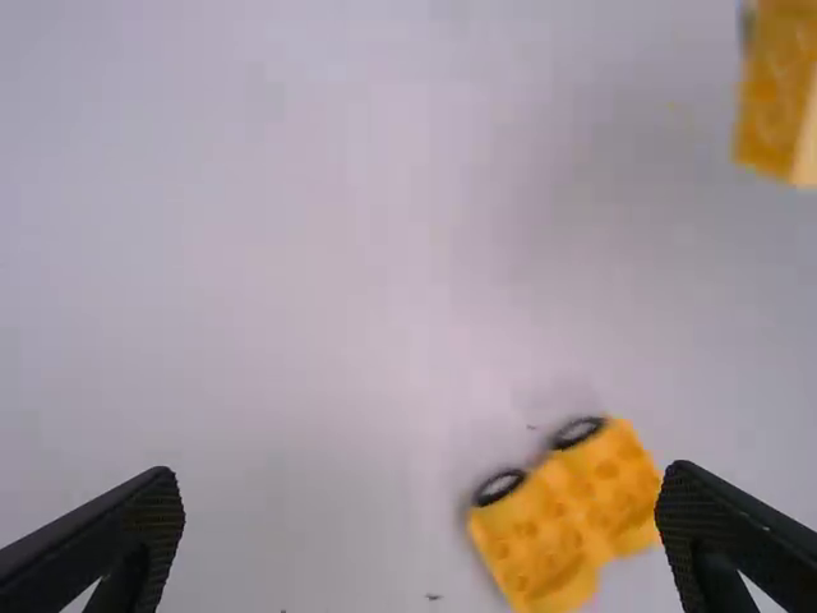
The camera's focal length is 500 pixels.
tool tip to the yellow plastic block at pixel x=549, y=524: 15.7 cm
